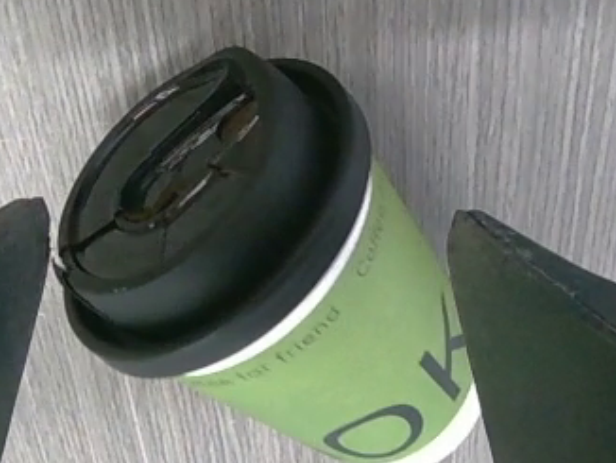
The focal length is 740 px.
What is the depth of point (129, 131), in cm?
19.3
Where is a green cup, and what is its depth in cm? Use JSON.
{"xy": [244, 256], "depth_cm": 15.1}
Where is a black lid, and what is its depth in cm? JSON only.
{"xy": [220, 199], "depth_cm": 15.3}
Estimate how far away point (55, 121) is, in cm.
22.1
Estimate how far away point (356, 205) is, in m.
0.16
